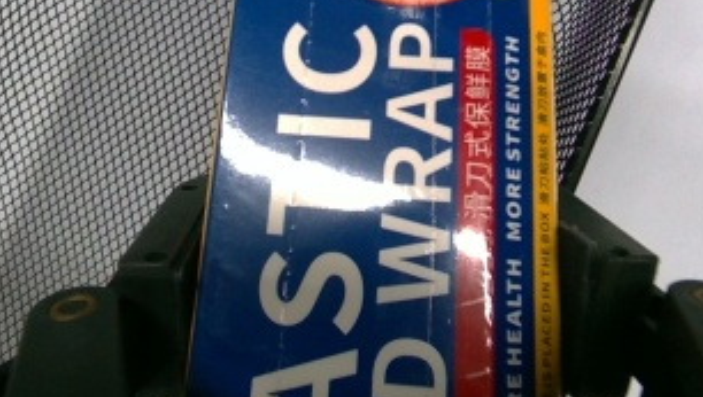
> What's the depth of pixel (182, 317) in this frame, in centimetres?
Looks like 6.6 centimetres.
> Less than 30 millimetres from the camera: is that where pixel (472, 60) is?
No
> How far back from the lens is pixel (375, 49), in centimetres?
The camera is 6.8 centimetres from pixel (375, 49).
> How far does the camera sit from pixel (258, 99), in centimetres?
About 6.6 centimetres from the camera.
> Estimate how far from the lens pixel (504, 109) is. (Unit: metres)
It's roughly 0.068 metres from the lens.
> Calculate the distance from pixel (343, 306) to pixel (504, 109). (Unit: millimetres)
Estimated: 34 millimetres.
